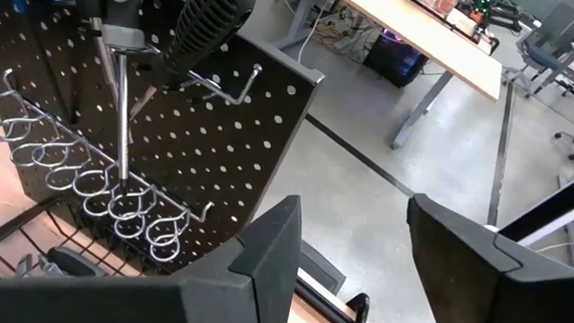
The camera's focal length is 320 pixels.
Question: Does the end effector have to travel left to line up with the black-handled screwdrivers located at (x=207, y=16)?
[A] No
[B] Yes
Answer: B

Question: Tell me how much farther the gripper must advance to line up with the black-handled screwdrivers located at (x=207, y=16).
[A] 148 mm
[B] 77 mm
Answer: B

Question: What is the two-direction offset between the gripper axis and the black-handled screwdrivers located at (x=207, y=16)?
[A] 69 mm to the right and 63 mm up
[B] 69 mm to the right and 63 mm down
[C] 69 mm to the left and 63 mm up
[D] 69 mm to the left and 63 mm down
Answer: C

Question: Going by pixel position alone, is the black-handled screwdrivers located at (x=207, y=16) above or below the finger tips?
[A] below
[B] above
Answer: B

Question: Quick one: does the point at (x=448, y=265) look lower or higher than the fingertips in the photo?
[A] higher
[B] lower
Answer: B

